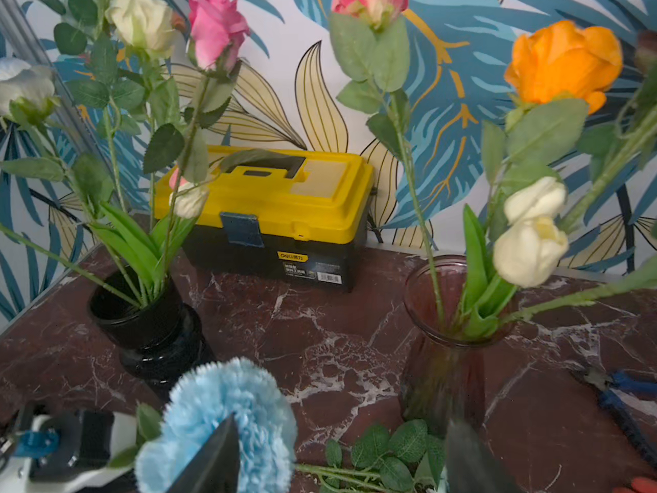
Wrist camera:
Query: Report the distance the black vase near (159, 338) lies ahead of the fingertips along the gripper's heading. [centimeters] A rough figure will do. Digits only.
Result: 26
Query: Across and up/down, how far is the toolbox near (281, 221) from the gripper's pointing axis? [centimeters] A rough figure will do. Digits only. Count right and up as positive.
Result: [-9, -12]
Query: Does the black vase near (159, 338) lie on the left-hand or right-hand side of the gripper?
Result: left
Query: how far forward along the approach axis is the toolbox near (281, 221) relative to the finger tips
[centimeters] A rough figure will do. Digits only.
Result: 41
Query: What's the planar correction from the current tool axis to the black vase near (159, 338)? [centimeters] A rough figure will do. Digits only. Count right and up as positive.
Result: [-22, -20]
